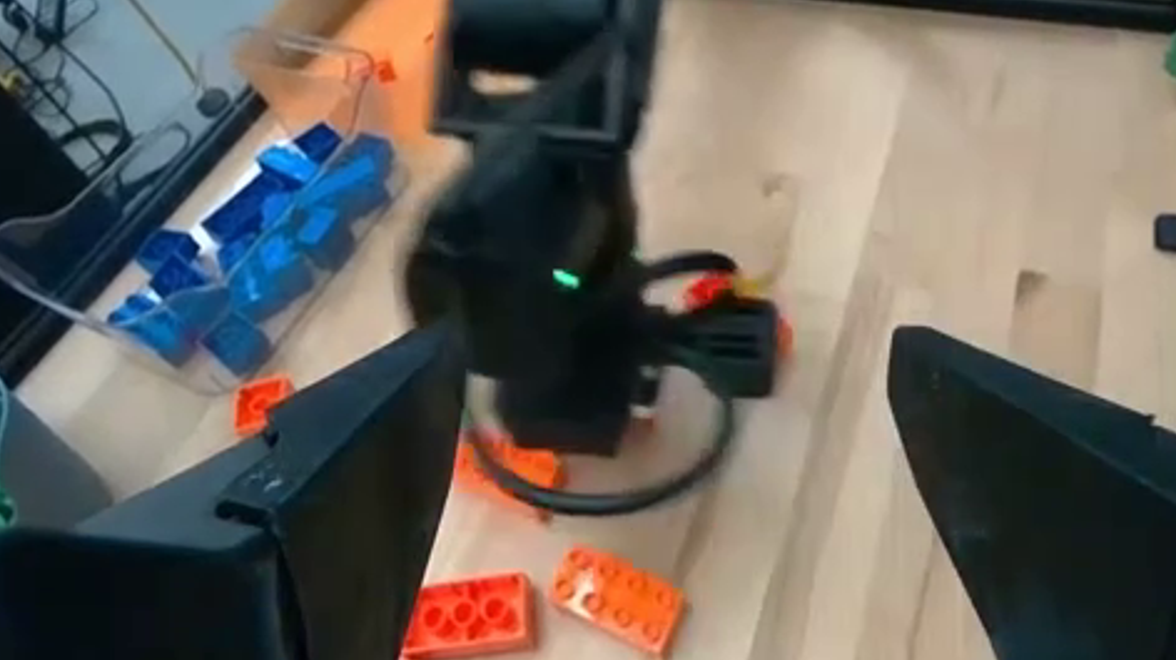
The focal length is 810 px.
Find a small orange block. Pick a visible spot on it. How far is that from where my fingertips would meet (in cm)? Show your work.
Where the fingertips would meet: at (674, 368), depth ≈ 11.0 cm
Small orange block: at (611, 594), depth ≈ 41.8 cm
Ahead = object depth - fingertip depth = 41.8 - 11.0 = 30.8 cm
Right of the fingertips ≈ -0.4 cm
Down from the fingertips ≈ 17.1 cm
Total distance = sqrt(ahead^2 + right^2 + down^2) = sqrt(30.8^2 + (-0.4)^2 + 17.1^2) = 35.2 cm
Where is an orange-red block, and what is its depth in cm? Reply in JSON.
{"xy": [546, 476], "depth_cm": 46.1}
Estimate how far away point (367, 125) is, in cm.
63.0
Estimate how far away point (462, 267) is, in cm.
27.4
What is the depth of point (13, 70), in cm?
233.7
